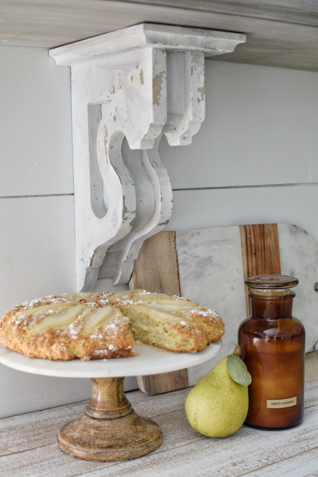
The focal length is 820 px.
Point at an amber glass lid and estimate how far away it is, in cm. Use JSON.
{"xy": [271, 281], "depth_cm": 95.7}
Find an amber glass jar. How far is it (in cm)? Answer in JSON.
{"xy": [274, 354], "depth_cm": 94.3}
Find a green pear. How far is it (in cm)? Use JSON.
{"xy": [218, 401], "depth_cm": 91.5}
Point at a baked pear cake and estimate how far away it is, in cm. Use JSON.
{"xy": [168, 320], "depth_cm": 89.3}
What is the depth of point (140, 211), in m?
0.99
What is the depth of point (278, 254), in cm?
117.9
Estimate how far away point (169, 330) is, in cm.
88.5
